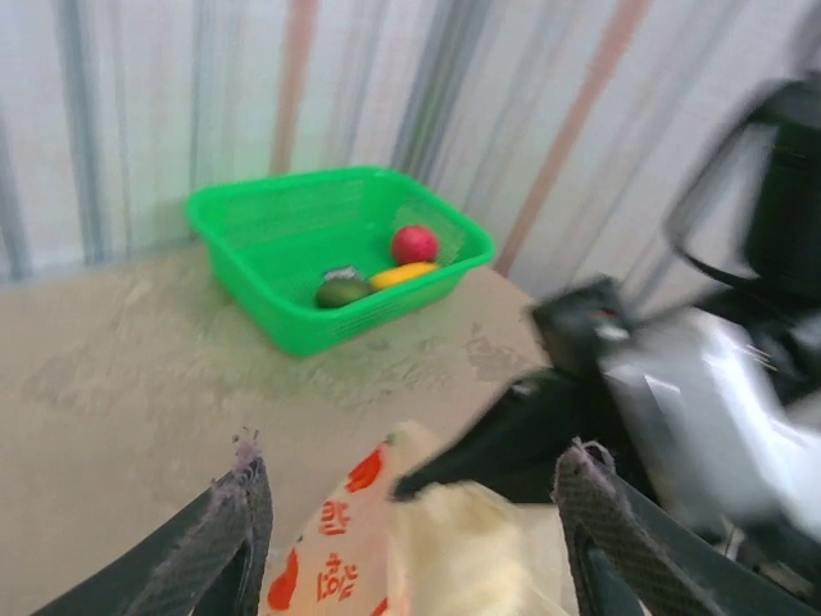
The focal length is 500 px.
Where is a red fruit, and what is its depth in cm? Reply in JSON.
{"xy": [414, 244], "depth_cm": 73.0}
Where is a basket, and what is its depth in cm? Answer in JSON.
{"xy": [275, 231], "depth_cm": 70.9}
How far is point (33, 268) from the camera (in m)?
0.57
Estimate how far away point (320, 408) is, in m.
0.53
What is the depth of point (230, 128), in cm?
66.0
